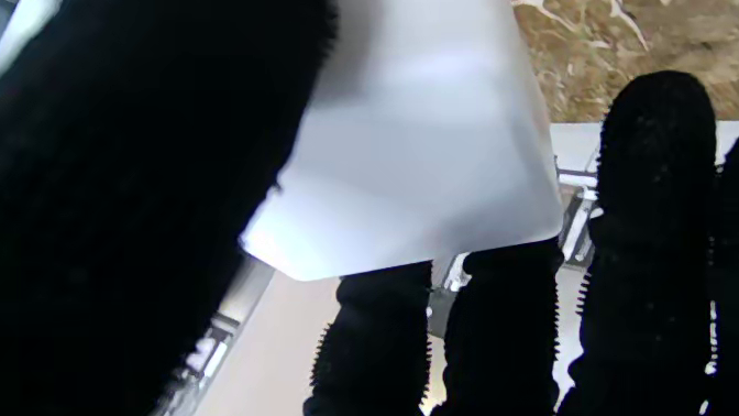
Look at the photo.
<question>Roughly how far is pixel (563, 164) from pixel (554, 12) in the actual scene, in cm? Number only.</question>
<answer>27.3</answer>
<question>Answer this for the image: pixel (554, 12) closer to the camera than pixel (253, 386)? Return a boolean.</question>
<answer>true</answer>
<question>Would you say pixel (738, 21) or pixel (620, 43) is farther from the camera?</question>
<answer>pixel (620, 43)</answer>
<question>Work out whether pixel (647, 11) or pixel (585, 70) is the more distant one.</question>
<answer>pixel (585, 70)</answer>
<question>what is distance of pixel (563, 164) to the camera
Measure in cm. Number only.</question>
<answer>72.1</answer>
